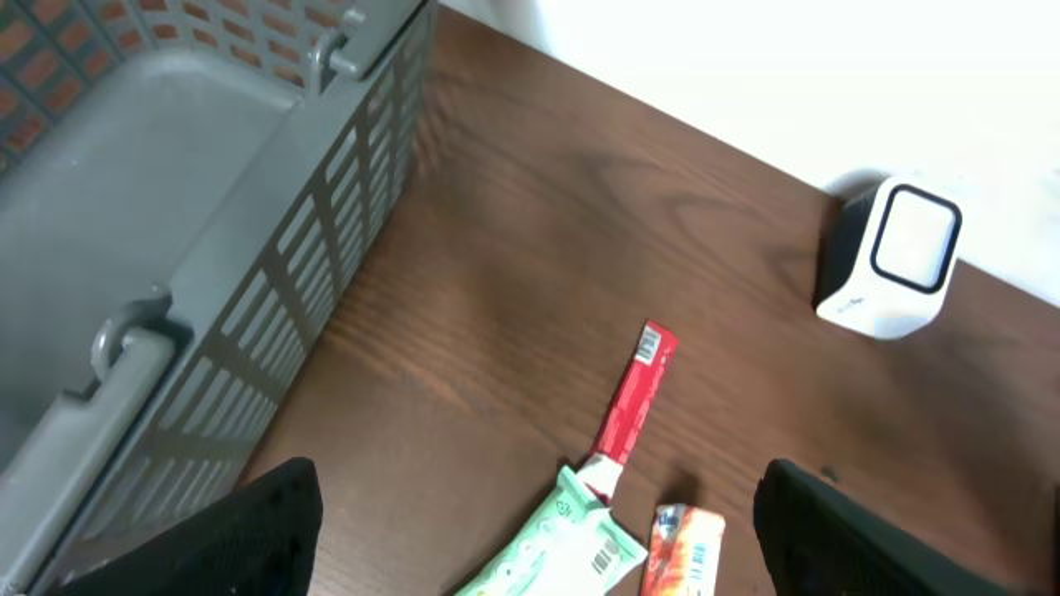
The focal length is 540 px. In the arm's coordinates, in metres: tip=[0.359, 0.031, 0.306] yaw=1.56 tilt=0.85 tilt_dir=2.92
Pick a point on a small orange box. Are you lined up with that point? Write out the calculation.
Small orange box: at (683, 555)
Spot straight below the gripper: (429, 500)
Error right in the image ≈ 0.167 m
Error up in the image ≈ -0.034 m
Image right, in the arm's axes = (cos(yaw), sin(yaw)) = (cos(1.56), sin(1.56)) = (0.011, 1.000)
Image up, in the arm's axes = (-sin(yaw), cos(yaw)) = (-1.000, 0.011)
Move = error right × image right + error up × image up = 0.167 × (0.011, 1.000) + (-0.034) × (-1.000, 0.011) = (0.036, 0.167) m
Target = tip + move = (0.359, 0.031) + (0.036, 0.167) = (0.395, 0.198) m
Distance to move = √(0.036² + 0.167²) = 0.171 m
Lined up (within 0.02 m)? 0.171 ≥ 0.02, so no
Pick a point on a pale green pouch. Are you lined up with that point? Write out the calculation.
Pale green pouch: at (555, 547)
Spot straight below the gripper: (429, 500)
Error right in the image ≈ 0.086 m
Error up in the image ≈ -0.030 m
Image right, in the arm's axes = (cos(yaw), sin(yaw)) = (cos(1.56), sin(1.56)) = (0.011, 1.000)
Image up, in the arm's axes = (-sin(yaw), cos(yaw)) = (-1.000, 0.011)
Move = error right × image right + error up × image up = 0.086 × (0.011, 1.000) + (-0.030) × (-1.000, 0.011) = (0.031, 0.086) m
Target = tip + move = (0.359, 0.031) + (0.031, 0.086) = (0.390, 0.117) m
Distance to move = √(0.031² + 0.086²) = 0.091 m
Lined up (within 0.02 m)? 0.091 ≥ 0.02, so no
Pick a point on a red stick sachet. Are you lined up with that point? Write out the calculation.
Red stick sachet: at (635, 394)
Spot straight below the gripper: (429, 500)
Error right in the image ≈ 0.156 m
Error up in the image ≈ 0.081 m
Image right, in the arm's axes = (cos(yaw), sin(yaw)) = (cos(1.56), sin(1.56)) = (0.011, 1.000)
Image up, in the arm's axes = (-sin(yaw), cos(yaw)) = (-1.000, 0.011)
Move = error right × image right + error up × image up = 0.156 × (0.011, 1.000) + 0.081 × (-1.000, 0.011) = (-0.079, 0.157) m
Target = tip + move = (0.359, 0.031) + (-0.079, 0.157) = (0.280, 0.188) m
Distance to move = √((-0.079)² + 0.157²) = 0.176 m
Lined up (within 0.02 m)? 0.176 ≥ 0.02, so no
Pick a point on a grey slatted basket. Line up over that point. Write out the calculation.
Grey slatted basket: at (166, 197)
Spot straight below the gripper: (429, 500)
Error right in the image ≈ -0.210 m
Error up in the image ≈ 0.208 m
Image right, in the arm's axes = (cos(yaw), sin(yaw)) = (cos(1.56), sin(1.56)) = (0.011, 1.000)
Image up, in the arm's axes = (-sin(yaw), cos(yaw)) = (-1.000, 0.011)
Move = error right × image right + error up × image up = -0.210 × (0.011, 1.000) + 0.208 × (-1.000, 0.011) = (-0.210, -0.208) m
Target = tip + move = (0.359, 0.031) + (-0.210, -0.208) = (0.149, -0.177) m
Distance to move = √((-0.210)² + (-0.208)²) = 0.296 m
Lined up before the move (within 0.02 m)? 0.296 ≥ 0.02, so no
